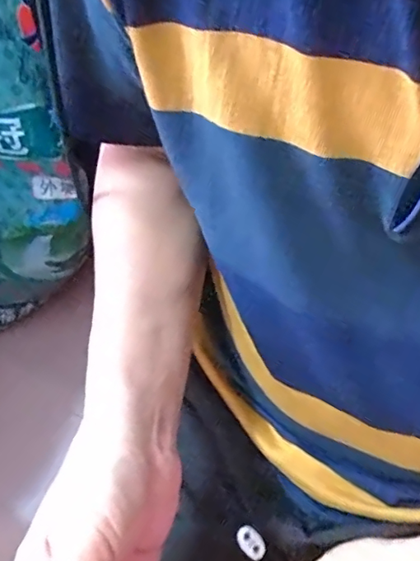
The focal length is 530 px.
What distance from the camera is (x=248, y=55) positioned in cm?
21.7

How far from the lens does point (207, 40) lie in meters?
0.220

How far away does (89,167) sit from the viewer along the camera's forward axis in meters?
0.752

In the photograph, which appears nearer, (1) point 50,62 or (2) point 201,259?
(2) point 201,259

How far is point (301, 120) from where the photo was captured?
0.222m

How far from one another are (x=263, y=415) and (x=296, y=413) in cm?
3.6

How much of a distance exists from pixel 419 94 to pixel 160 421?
0.196 m

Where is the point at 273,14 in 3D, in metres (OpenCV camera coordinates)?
(0.023, -0.099, 0.203)

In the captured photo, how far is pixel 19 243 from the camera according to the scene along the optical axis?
30.17 inches

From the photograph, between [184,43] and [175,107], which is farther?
[175,107]

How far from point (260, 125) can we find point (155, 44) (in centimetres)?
6.0

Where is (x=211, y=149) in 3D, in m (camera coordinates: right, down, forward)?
(0.000, -0.063, 0.259)

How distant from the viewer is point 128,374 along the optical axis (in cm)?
28.6

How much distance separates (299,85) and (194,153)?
0.231 feet

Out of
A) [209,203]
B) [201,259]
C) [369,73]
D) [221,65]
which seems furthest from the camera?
[201,259]

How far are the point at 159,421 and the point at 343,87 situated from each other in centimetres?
18.6

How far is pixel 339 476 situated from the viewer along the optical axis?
36.4 centimetres

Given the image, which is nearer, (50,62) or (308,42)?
(308,42)

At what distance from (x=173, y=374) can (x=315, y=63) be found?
0.180 metres

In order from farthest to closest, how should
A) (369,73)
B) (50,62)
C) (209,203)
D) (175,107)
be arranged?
1. (50,62)
2. (209,203)
3. (175,107)
4. (369,73)

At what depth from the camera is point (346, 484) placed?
36.2 cm

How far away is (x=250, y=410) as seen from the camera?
1.260 ft

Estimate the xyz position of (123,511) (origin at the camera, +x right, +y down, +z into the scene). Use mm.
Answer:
(-40, 107, 239)
